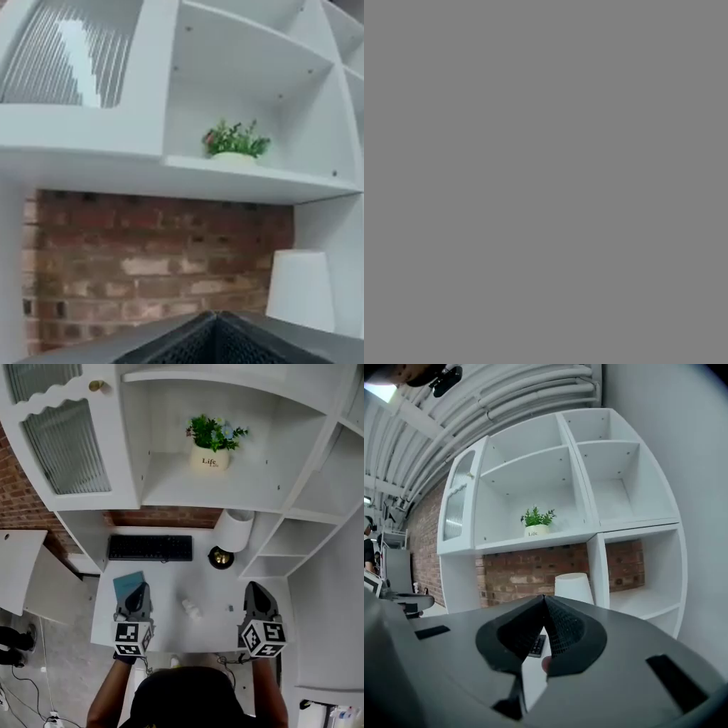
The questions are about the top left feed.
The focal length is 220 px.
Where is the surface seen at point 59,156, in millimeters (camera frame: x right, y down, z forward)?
(-150, -32, 253)

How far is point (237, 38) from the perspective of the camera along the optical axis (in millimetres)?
413

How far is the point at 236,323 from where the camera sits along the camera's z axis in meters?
0.09

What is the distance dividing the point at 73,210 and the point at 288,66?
63.7 centimetres

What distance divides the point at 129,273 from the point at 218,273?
0.781ft

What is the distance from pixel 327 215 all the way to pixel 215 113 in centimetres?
39.2

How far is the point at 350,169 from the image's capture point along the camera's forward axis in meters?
0.37

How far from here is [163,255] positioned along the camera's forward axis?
1.771 feet

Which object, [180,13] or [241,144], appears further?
[241,144]

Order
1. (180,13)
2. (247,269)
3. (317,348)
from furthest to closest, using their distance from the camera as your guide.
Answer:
(247,269) → (180,13) → (317,348)

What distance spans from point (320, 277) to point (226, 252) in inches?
10.54

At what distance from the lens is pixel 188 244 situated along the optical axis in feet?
1.83

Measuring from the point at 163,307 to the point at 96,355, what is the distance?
0.52 m

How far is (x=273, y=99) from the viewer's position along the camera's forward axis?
1.996 feet

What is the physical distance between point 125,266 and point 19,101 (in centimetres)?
41.8

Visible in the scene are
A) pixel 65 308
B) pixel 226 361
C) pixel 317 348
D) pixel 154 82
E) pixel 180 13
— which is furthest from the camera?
pixel 65 308

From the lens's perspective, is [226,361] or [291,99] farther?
[291,99]

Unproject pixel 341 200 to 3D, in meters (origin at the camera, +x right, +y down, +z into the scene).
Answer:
(0.353, 0.034, 0.404)

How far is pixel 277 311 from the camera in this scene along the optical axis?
1.195 ft

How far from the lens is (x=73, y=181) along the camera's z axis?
37.8 centimetres

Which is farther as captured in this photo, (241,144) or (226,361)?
(241,144)

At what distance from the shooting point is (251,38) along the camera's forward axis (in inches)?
16.04

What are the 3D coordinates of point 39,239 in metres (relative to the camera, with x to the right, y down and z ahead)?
(-0.357, 0.136, 0.487)
